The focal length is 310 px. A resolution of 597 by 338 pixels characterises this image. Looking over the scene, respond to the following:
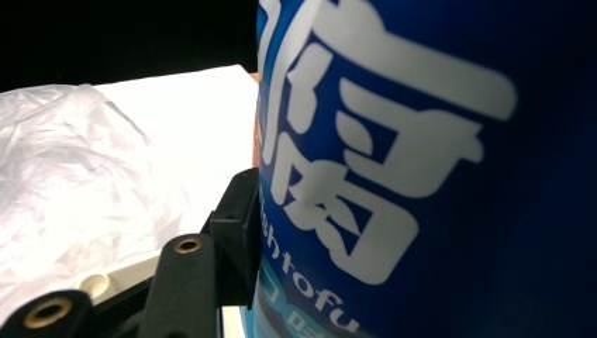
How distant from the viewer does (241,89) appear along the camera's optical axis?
1.832 feet

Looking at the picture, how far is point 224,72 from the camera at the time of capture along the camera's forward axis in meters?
0.589

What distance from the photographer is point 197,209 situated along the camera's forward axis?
34.9 centimetres

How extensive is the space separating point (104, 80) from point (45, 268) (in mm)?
411

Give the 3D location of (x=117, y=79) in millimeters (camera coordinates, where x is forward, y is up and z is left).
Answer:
(548, 161, 325)

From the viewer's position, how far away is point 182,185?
37.6 centimetres

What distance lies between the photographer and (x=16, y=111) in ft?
1.028

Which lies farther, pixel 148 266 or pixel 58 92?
pixel 58 92

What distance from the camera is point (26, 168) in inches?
13.10

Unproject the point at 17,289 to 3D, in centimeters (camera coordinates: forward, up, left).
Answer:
(21.2, -8.4, 19.5)

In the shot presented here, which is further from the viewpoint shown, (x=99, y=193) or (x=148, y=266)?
(x=99, y=193)

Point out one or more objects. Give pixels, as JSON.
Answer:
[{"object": "pouch", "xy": [424, 175]}]

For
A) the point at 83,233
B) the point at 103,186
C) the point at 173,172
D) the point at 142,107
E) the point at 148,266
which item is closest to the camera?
the point at 148,266

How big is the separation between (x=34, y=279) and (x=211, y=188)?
189mm

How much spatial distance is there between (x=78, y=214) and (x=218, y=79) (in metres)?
0.352

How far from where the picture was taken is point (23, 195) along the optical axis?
0.314m

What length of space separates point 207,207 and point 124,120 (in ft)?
0.417

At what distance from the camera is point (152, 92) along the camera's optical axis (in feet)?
1.648
